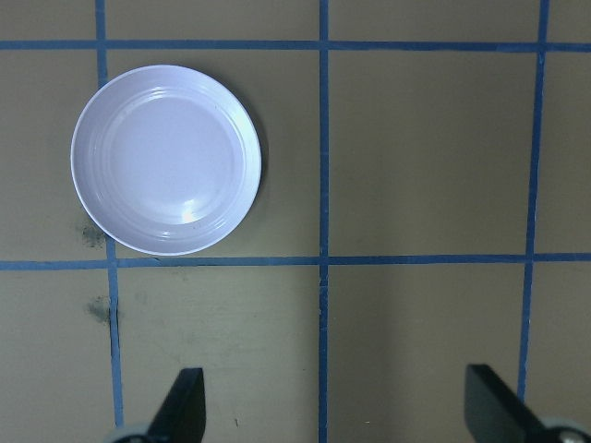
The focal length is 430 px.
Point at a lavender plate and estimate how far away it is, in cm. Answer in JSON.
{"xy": [166, 156], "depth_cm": 47.1}
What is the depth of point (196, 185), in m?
0.475
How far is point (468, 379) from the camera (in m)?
0.140
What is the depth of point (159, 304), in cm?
48.9
